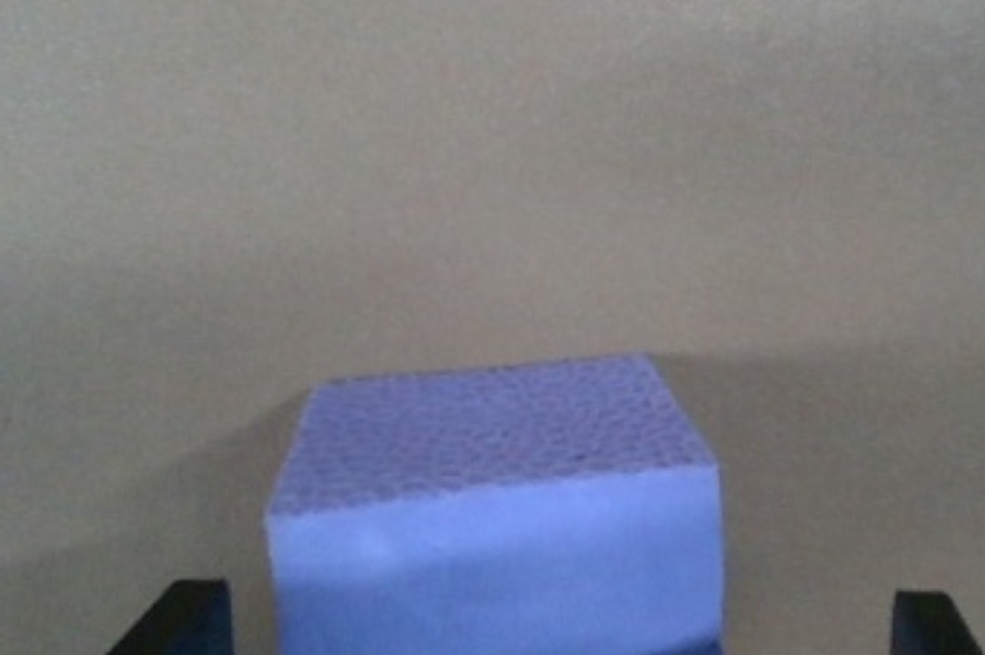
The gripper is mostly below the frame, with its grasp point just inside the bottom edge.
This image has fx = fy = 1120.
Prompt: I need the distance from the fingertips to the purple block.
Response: roughly 2.5 cm

